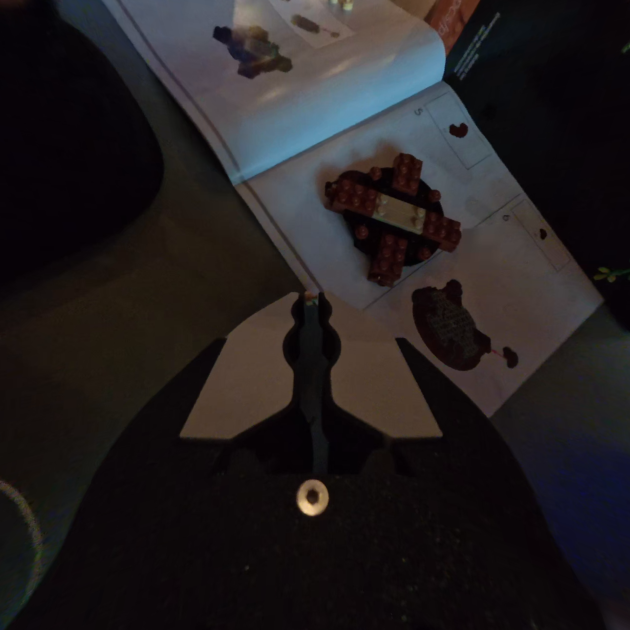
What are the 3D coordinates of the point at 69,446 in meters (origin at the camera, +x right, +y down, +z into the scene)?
(-0.110, 0.059, 0.119)

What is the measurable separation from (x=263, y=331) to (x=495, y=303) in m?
0.156

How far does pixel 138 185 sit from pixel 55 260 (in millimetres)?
55

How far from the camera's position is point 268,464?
0.434ft

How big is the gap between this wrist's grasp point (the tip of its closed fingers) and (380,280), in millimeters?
42

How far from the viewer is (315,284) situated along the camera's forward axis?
0.152 m

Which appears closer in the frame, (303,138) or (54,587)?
(54,587)

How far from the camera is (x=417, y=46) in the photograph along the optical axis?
176mm

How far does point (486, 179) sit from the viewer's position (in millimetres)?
187

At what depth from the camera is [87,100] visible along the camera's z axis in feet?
0.426

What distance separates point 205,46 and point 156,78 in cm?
3.8

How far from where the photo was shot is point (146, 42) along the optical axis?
0.514ft

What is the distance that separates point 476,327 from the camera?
167mm

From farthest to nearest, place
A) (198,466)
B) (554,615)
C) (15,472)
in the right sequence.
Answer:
(15,472)
(198,466)
(554,615)

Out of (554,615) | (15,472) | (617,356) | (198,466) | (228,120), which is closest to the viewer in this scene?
(554,615)

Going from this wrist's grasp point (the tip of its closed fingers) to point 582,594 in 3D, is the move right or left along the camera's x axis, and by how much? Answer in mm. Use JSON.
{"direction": "right", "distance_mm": 44}

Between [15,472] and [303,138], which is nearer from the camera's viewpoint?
[15,472]

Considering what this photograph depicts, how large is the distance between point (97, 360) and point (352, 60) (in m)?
0.228

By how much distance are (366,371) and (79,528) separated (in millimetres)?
71

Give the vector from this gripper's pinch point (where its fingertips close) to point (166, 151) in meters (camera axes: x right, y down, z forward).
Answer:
(-0.083, -0.083, 0.007)

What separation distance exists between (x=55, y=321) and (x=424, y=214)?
204mm

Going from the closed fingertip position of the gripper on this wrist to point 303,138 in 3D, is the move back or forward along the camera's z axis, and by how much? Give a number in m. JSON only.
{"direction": "forward", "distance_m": 0.020}

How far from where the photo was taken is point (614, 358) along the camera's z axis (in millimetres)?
181

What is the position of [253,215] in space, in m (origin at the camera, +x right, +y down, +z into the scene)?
(-0.035, -0.058, 0.153)

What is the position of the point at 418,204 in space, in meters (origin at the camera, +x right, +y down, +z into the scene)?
(0.064, -0.069, 0.165)

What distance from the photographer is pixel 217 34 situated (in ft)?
0.545

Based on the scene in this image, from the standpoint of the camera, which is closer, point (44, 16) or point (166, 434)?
point (166, 434)
